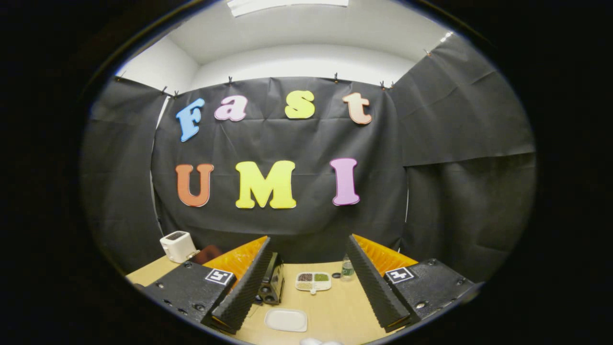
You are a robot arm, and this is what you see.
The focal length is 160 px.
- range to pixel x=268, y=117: 34.5 inches
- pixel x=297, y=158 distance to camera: 34.2 inches
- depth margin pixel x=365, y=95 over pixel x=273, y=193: 5.2 inches
